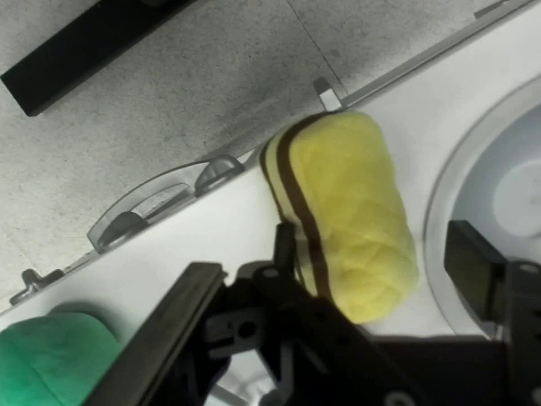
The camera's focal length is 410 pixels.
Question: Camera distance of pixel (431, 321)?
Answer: The depth is 222 millimeters.

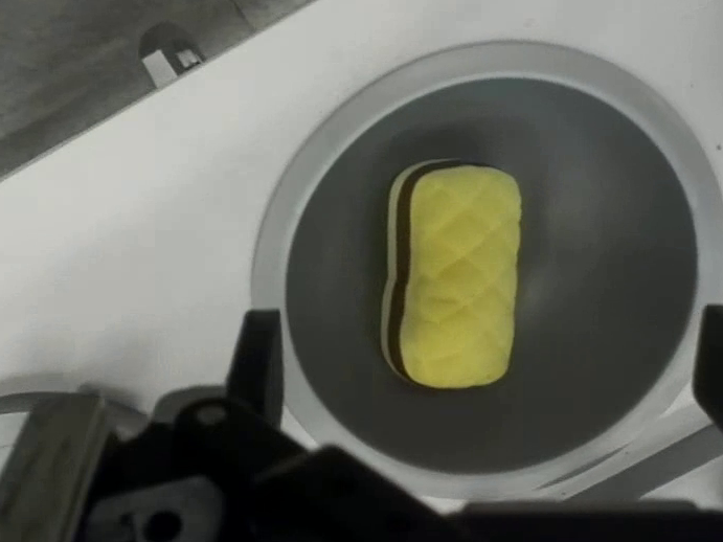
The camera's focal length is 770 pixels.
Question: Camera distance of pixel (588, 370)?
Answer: The depth is 277 millimeters.

